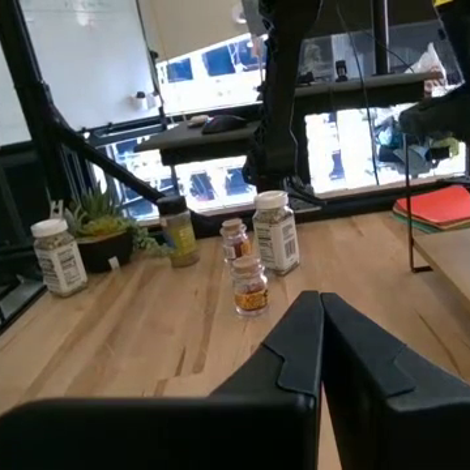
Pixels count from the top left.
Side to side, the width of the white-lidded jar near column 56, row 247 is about 2 inches.
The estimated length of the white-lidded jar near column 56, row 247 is 4 inches.
